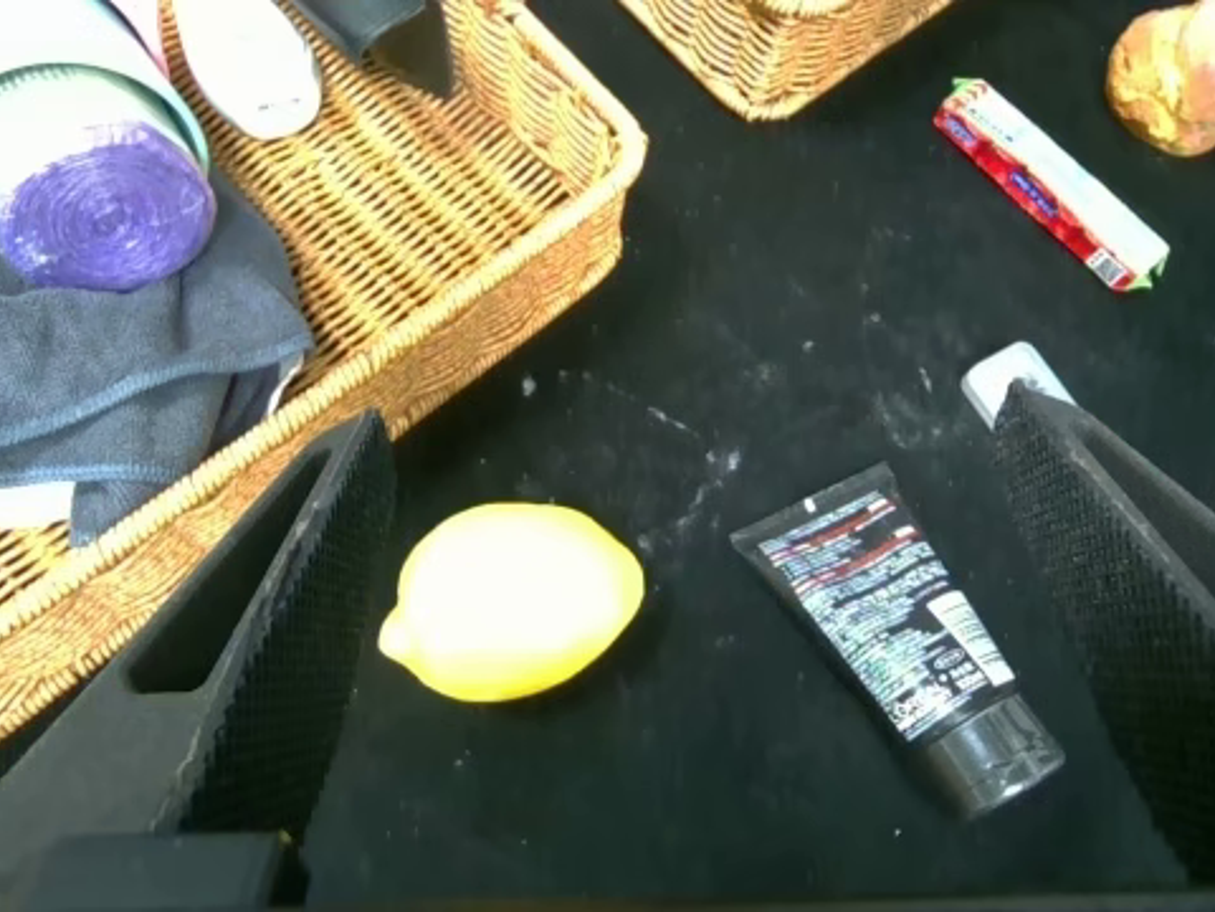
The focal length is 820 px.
After turning the image 90 degrees clockwise, is the lemon @ (522, 581) above or below the black tube @ (836, 548)? Above
Along the camera's left-right direction, which way would the black tube @ (836, 548) have to move to get closer to the lemon @ (522, 581): right or left? Left
